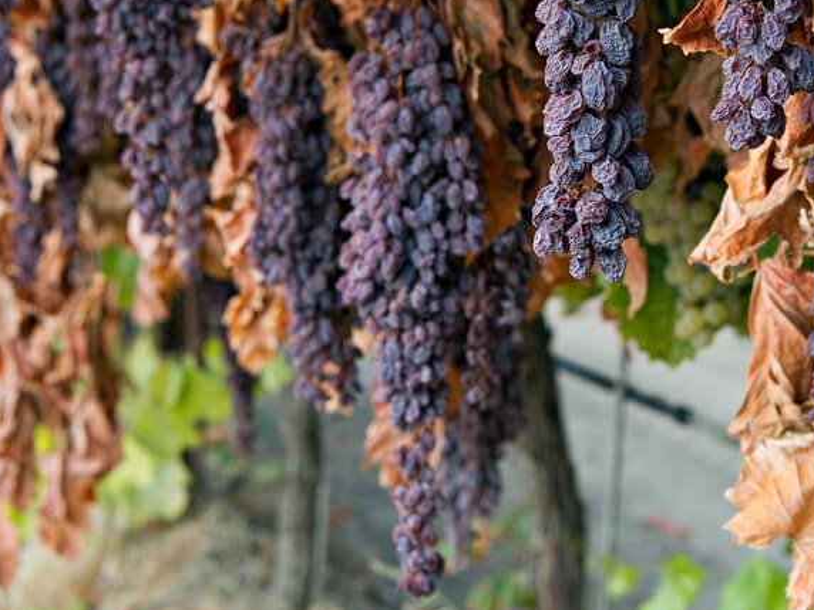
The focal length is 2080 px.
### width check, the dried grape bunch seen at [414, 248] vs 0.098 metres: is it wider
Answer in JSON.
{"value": false}

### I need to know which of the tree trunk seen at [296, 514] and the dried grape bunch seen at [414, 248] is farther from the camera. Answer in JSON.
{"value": "tree trunk"}

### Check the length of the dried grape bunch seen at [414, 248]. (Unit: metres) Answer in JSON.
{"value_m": 0.30}

